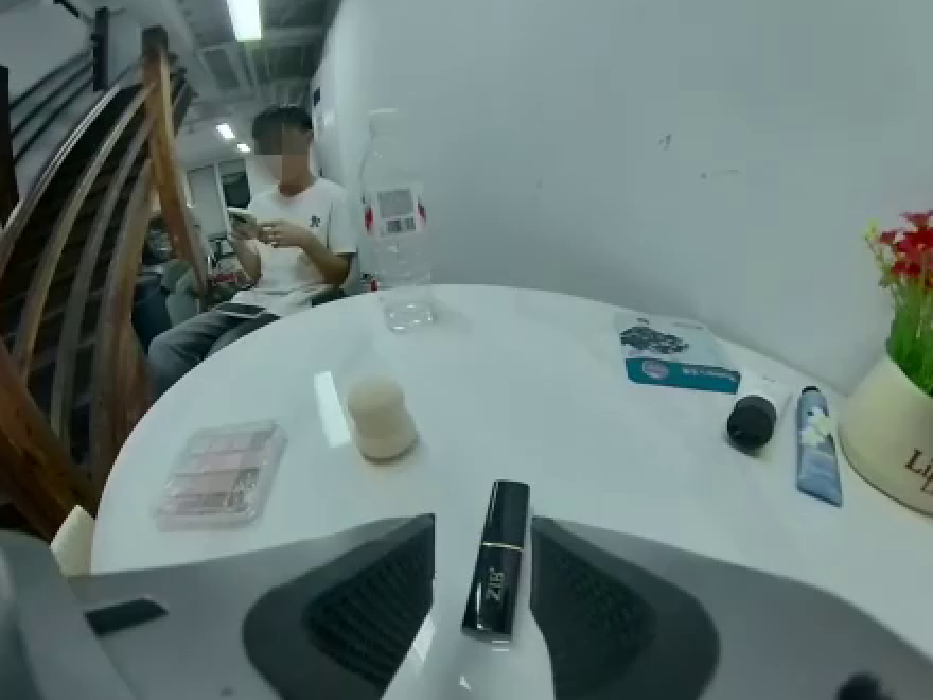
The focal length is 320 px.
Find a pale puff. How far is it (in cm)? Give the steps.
Location: (378, 418)
Edge pixels: (363, 375), (395, 459)
Apparent size = sqrt((395 - 363)**2 + (459 - 375)**2) = 90 px
True size ~ 5.6 cm
Depth = focal length * true size / apparent size = 320 * 5.6 / 90 = 19.9 cm
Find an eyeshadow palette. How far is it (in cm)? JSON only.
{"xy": [223, 467], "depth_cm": 18.1}
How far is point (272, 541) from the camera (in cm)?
14.6
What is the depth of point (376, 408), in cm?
18.0
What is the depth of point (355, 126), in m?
1.505
